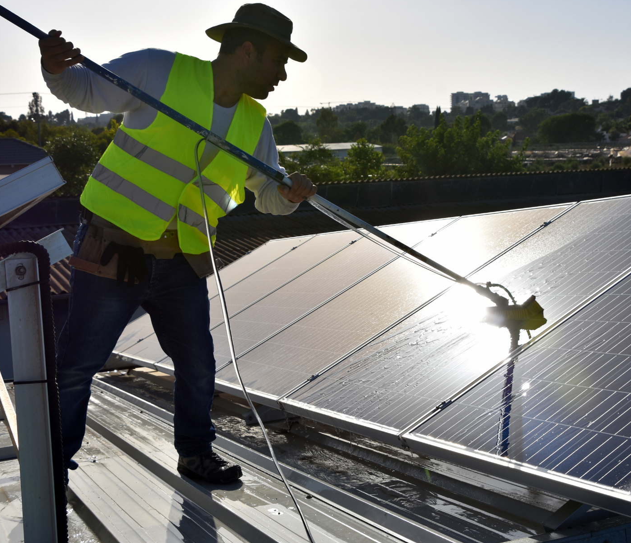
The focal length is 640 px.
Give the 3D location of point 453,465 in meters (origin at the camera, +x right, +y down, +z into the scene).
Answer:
(0.60, 0.84, 2.78)

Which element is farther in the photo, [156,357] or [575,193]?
[575,193]

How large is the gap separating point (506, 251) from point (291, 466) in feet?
5.97

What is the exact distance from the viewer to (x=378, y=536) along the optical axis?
2.21m

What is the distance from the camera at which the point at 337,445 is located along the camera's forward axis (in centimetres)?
329

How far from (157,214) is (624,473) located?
2020 mm

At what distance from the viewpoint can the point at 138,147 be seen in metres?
2.76

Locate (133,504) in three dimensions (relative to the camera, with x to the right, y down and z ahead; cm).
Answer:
(-73, 94, 258)

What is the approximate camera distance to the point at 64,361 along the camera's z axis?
2.69 meters

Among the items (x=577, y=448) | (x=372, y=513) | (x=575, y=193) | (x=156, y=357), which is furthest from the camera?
(x=575, y=193)

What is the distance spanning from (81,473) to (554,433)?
2.07m

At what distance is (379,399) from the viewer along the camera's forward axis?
283cm

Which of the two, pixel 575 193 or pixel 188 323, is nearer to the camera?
pixel 188 323

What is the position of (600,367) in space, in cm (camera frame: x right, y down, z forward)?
(103, 35, 233)

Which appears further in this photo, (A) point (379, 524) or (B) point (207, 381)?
(B) point (207, 381)

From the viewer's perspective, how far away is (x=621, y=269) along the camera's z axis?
2936 mm

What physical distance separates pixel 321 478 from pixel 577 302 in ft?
4.55

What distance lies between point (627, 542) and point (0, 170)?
4280 centimetres

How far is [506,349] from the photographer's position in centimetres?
274

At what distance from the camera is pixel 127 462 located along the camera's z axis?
3.13 metres

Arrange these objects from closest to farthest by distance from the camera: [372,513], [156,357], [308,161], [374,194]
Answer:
[372,513]
[156,357]
[374,194]
[308,161]

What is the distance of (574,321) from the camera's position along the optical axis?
8.91 feet

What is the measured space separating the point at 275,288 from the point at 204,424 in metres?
2.24
